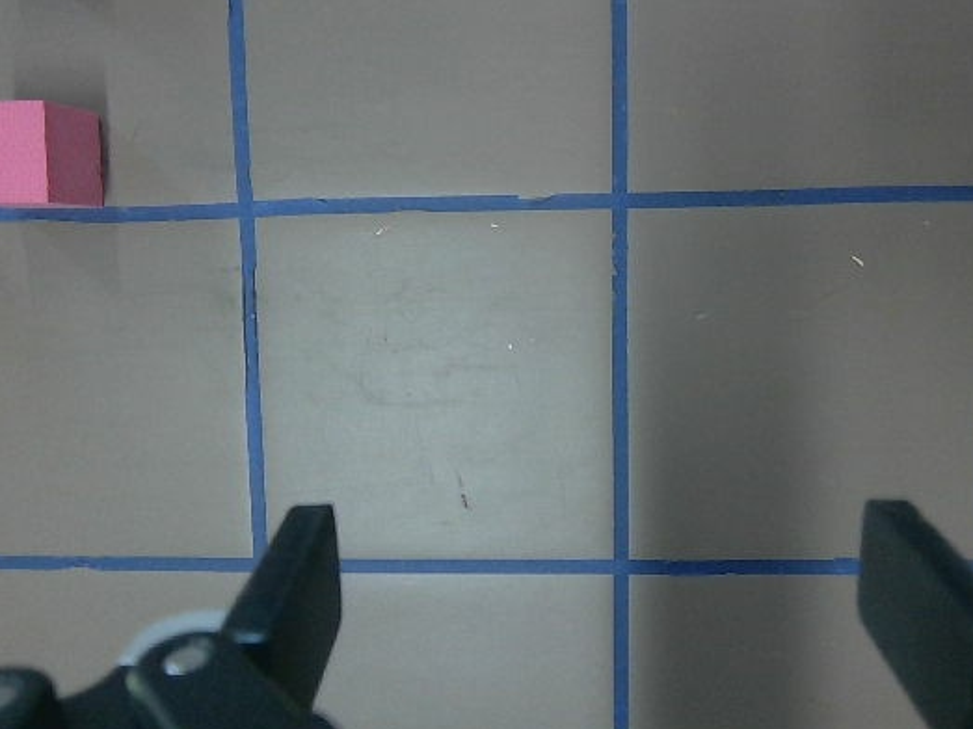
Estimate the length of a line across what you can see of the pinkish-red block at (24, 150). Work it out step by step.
Actual size ≈ 6.0 cm
Edges: (24, 100), (26, 205)
Apparent size = √((26 - 24)² + (205 - 100)²) = 105 px
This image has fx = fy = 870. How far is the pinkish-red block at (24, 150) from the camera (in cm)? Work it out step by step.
Distance from the camera = focal length · actual size / apparent size = 870 · 6.0 / 105 = 49.7 cm
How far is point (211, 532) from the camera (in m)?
0.583
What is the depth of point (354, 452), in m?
0.572
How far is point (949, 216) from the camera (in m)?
0.537
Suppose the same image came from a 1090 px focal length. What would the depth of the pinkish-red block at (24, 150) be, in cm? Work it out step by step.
Distance from the camera = focal length · actual size / apparent size = 1090 · 6.0 / 105 = 62.3 cm
